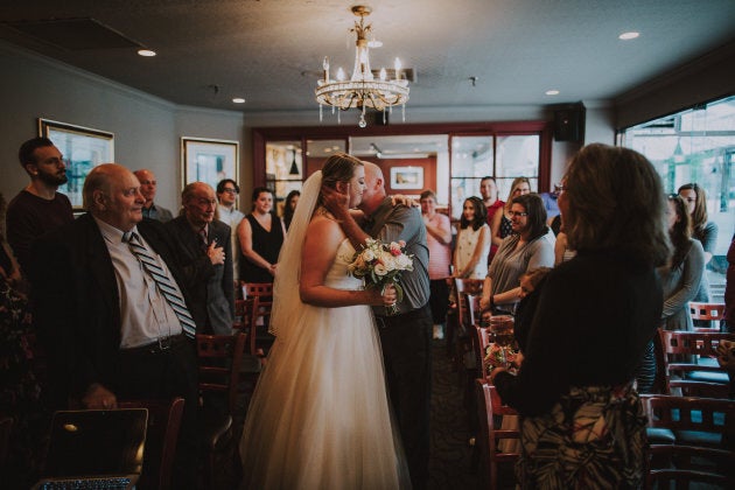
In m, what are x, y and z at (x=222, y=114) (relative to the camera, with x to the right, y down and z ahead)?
(-2.56, -2.30, 8.35)

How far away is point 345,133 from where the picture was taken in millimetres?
8570

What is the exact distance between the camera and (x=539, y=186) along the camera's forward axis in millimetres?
8250

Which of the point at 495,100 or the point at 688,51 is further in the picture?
the point at 495,100

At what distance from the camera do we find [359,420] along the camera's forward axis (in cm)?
232

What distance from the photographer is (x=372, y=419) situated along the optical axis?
2.35 metres

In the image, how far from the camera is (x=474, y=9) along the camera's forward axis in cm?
395

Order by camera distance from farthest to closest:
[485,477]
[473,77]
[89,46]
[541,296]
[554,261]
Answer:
[473,77], [89,46], [554,261], [485,477], [541,296]

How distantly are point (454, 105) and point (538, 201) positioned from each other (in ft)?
17.7

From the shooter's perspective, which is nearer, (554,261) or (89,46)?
(554,261)

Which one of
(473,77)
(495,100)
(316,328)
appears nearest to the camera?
(316,328)

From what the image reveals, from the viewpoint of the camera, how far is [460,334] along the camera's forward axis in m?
3.97

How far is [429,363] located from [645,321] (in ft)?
4.87

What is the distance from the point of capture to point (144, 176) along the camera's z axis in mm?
4262

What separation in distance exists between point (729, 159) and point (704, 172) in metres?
0.45

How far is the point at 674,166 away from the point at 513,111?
2.71 metres

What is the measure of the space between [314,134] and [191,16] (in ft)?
15.0

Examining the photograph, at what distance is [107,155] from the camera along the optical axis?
20.8 ft

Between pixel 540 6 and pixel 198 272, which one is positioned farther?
pixel 540 6

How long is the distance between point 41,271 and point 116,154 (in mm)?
5318

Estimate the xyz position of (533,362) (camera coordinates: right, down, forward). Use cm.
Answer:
(46, 32, 131)

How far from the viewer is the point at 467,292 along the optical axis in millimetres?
4164

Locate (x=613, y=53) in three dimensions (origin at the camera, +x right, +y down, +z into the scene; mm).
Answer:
(2670, -2087, 5145)
